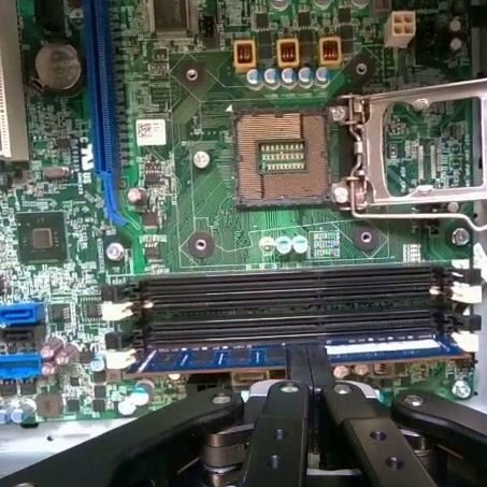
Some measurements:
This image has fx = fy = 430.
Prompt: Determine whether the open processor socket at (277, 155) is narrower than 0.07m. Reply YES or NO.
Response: YES

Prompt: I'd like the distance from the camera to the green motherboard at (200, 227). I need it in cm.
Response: around 19.2cm

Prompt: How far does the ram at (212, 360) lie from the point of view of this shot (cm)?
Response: around 17.3cm

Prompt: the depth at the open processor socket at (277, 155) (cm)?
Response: around 18.9cm

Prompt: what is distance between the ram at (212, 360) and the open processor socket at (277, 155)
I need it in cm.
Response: around 9.2cm

